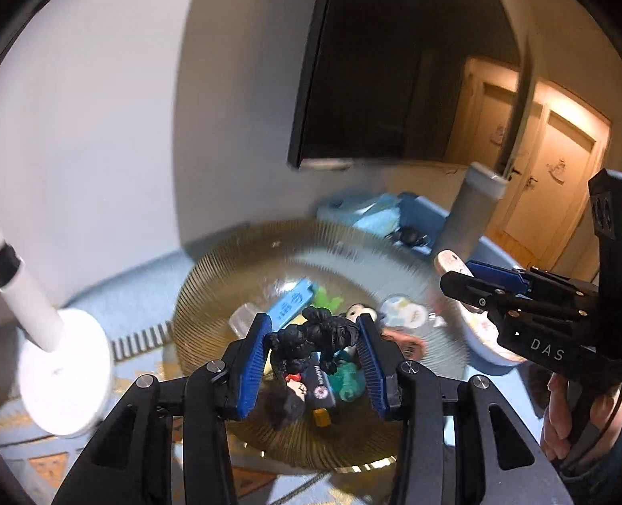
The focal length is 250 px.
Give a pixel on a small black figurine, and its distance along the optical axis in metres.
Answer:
[314, 342], 0.108 metres

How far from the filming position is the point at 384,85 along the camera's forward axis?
0.208 metres

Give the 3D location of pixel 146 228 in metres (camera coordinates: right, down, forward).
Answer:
(-0.194, -0.030, 0.242)

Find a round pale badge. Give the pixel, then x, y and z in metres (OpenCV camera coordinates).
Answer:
[402, 314], at (0.101, 0.068, 0.252)

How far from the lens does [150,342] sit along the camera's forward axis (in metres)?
0.207

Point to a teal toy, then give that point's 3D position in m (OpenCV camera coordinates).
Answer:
(348, 384), at (0.033, 0.116, 0.193)

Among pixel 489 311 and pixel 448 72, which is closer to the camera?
pixel 489 311

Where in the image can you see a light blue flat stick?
(292, 302)

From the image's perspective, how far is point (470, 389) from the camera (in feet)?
0.198

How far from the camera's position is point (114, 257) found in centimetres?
22.7

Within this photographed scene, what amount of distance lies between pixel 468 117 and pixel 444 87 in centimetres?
16.6

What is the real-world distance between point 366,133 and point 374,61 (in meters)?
0.082

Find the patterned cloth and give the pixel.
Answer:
[46, 466]

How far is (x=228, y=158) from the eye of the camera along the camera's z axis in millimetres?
265

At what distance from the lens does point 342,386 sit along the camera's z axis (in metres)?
0.190

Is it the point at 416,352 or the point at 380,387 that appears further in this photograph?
the point at 416,352

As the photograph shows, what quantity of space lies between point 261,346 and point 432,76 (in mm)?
365

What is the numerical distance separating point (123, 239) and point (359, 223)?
322 mm

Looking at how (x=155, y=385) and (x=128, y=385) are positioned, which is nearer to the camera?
(x=155, y=385)

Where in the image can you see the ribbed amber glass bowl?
(202,294)

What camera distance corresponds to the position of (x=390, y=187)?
0.526 meters

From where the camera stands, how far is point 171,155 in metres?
0.218

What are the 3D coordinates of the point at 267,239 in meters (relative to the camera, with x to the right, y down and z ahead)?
(-0.049, -0.015, 0.272)
